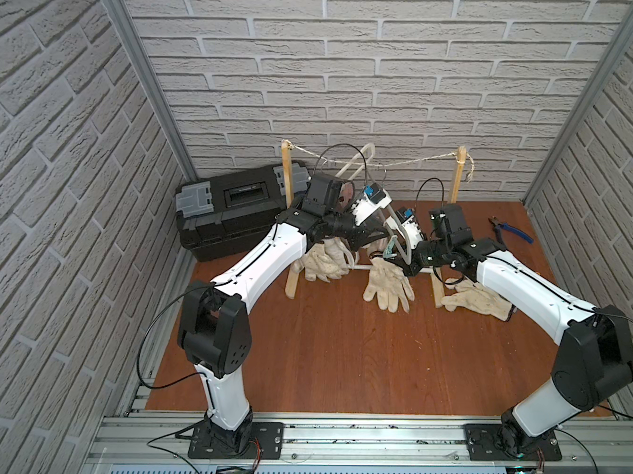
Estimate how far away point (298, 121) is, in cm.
103.9
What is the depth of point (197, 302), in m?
0.481
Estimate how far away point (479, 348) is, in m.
0.900
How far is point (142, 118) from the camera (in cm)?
90.8
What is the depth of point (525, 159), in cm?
113.8
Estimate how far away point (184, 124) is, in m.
1.041
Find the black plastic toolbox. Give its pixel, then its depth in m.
(226, 218), 0.950 m
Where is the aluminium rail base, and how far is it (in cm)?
(379, 462), 74.8 cm
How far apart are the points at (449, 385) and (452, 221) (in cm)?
43.4
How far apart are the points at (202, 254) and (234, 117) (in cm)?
42.0
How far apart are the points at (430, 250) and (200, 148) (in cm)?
82.0
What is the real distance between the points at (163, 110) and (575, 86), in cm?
115.6
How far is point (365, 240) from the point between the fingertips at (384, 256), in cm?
10.7
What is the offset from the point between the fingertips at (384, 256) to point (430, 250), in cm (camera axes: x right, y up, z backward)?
8.6, 2.0, 11.2
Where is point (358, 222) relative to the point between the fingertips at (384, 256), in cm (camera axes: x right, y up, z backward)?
-6.7, 8.0, 11.0
